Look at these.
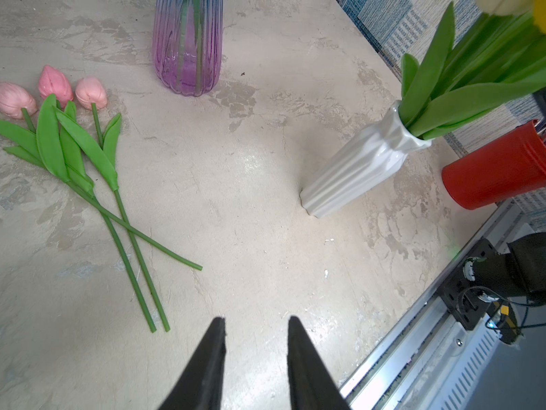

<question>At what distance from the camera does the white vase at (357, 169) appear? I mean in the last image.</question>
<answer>approximately 0.267 m</answer>
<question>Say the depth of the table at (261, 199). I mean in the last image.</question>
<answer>approximately 0.349 m</answer>
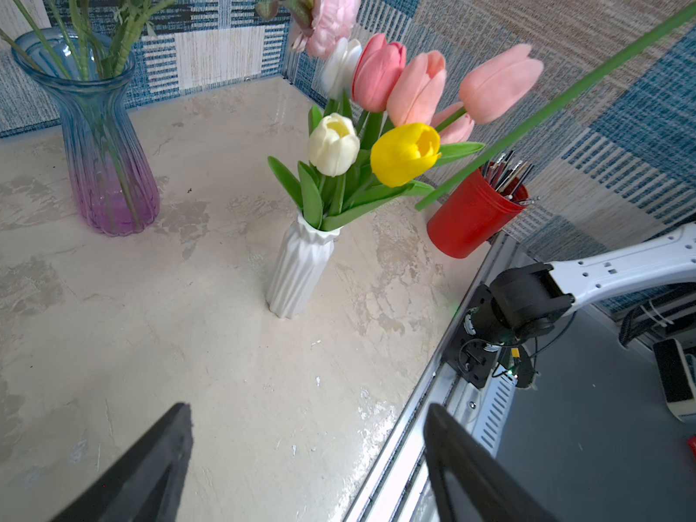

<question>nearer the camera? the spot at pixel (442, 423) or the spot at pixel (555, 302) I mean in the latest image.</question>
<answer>the spot at pixel (442, 423)</answer>
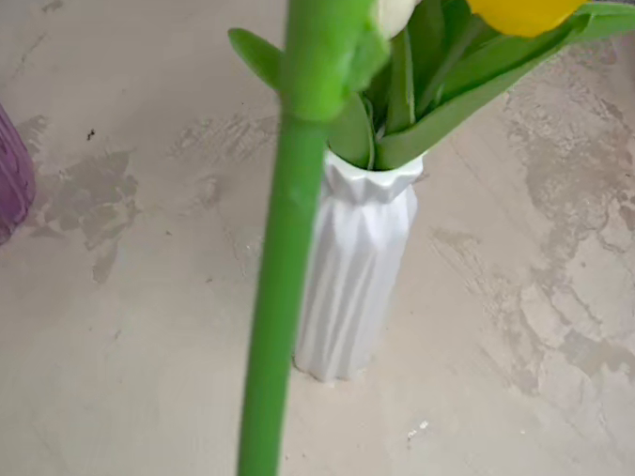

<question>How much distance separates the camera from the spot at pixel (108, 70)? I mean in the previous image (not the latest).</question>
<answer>approximately 0.260 m</answer>
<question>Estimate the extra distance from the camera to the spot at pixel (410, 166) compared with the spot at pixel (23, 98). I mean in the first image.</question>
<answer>approximately 0.267 m</answer>
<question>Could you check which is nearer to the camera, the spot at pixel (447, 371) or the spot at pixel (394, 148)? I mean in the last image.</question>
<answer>the spot at pixel (394, 148)</answer>
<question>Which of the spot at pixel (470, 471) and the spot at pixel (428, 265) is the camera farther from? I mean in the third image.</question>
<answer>the spot at pixel (428, 265)</answer>
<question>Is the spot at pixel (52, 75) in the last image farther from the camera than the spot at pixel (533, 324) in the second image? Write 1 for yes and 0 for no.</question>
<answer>1</answer>
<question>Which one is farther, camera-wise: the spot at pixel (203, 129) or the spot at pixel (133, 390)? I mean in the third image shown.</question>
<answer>the spot at pixel (203, 129)</answer>
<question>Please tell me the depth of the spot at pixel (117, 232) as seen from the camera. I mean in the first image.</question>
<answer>approximately 0.260 m</answer>
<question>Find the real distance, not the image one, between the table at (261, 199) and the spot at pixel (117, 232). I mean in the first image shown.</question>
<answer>approximately 0.192 m</answer>
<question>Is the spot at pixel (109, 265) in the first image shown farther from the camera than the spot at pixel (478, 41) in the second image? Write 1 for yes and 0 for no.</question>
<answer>0</answer>
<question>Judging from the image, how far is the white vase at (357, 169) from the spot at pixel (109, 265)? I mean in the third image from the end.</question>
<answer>approximately 0.296 m</answer>
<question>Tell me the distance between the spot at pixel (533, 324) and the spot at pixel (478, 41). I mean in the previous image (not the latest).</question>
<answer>approximately 0.519 m</answer>
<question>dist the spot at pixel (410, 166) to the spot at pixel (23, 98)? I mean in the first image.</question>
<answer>approximately 0.656 m</answer>
